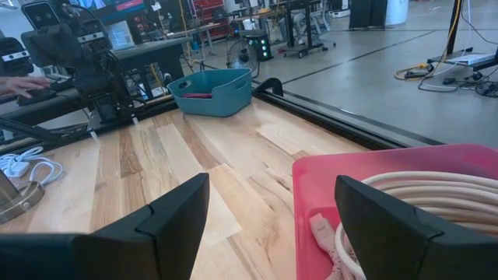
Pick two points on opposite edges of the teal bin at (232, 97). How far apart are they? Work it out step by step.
Actual size ≈ 21.3 cm
Edges: (172, 94), (251, 91)
Size in the image = √((251 - 172)² + (94 - 91)²) = 79 px
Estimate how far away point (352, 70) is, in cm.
370.0
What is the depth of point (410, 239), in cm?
6.4
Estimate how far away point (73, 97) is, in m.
0.864
